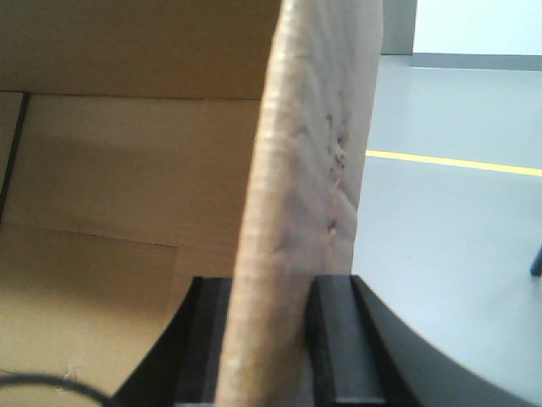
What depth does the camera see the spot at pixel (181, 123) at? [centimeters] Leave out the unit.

36.3

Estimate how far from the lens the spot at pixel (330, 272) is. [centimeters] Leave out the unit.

13.6

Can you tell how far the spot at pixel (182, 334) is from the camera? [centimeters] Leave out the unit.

9.1

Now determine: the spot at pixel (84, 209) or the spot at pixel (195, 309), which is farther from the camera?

spot at pixel (84, 209)

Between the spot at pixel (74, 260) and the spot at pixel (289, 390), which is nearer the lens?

spot at pixel (289, 390)

